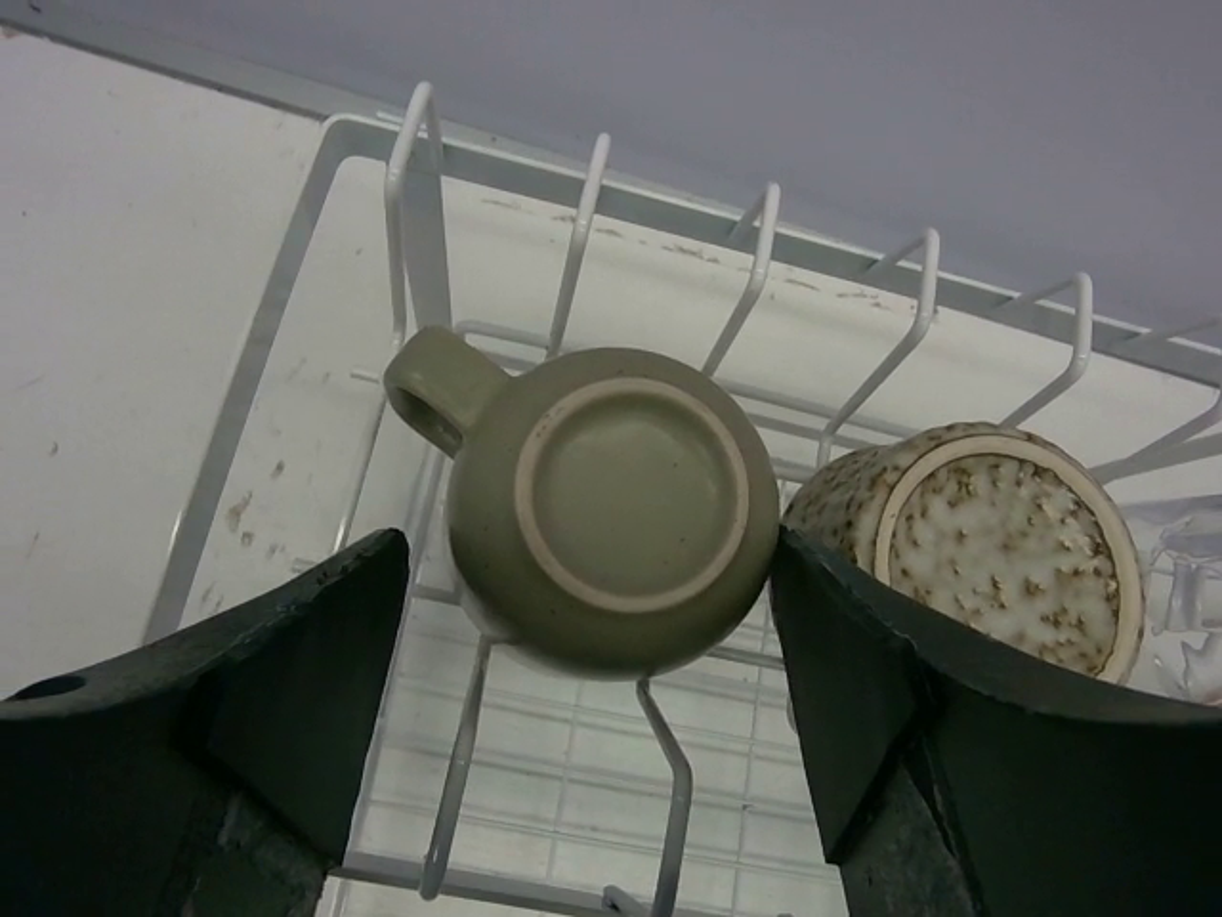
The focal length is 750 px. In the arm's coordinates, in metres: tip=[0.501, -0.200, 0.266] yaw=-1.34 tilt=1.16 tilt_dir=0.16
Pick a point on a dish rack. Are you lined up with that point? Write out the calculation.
Dish rack: at (701, 763)
Where the gripper would land if it went straight down: (581, 587)
Gap right in the image ~ 0.094 m
Gap up in the image ~ -0.051 m
Image right, in the arm's axes = (cos(yaw), sin(yaw)) = (cos(-1.34), sin(-1.34)) = (0.229, -0.973)
Image up, in the arm's axes = (-sin(yaw), cos(yaw)) = (0.973, 0.229)
Move = gap right * image right + gap up * image up = 0.094 * (0.229, -0.973) + (-0.051) * (0.973, 0.229) = (-0.028, -0.103) m
Goal = tip + move = (0.501, -0.200) + (-0.028, -0.103) = (0.473, -0.303) m
Length of the move = sqrt((-0.028)**2 + (-0.103)**2) = 0.107 m
Lined up (within 0.02 m)? 0.107 >= 0.02, so no
